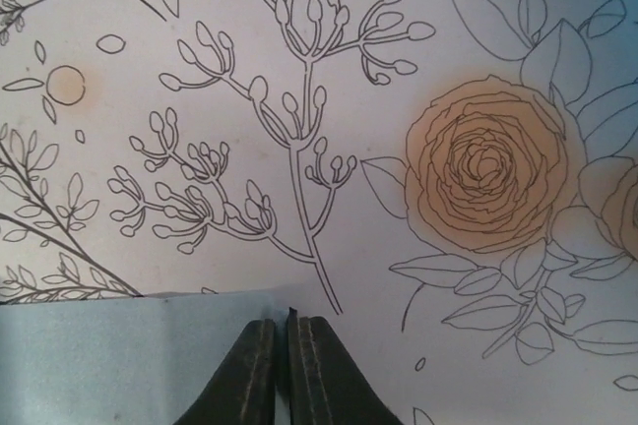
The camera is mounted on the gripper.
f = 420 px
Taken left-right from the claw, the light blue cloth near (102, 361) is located 1.7 in left.
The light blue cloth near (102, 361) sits 3.9 in from the camera.
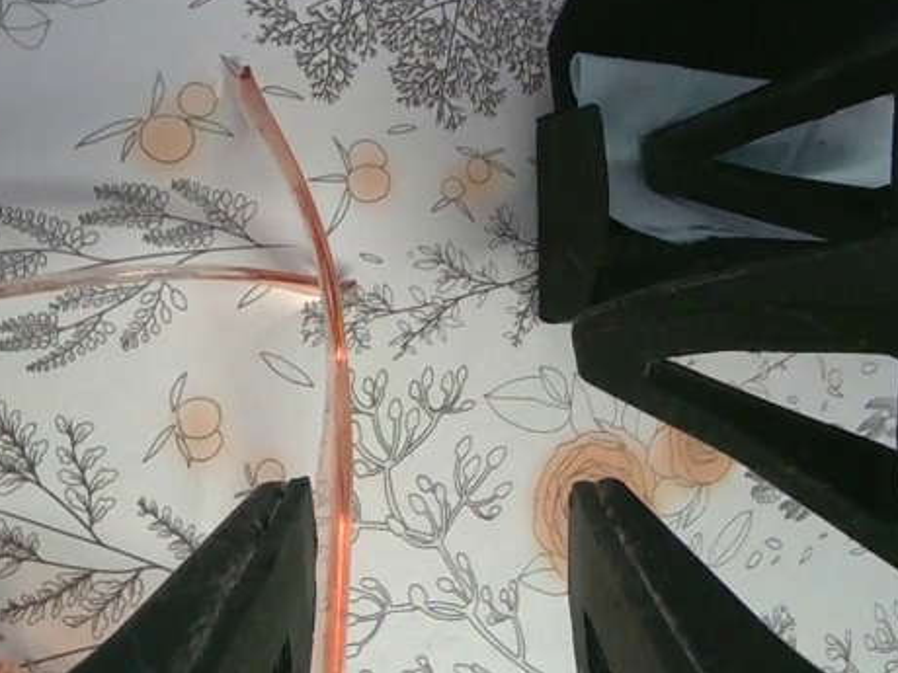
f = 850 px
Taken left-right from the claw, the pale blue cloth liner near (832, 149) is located 4.7 in right.
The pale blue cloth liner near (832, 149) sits 10.0 in from the camera.
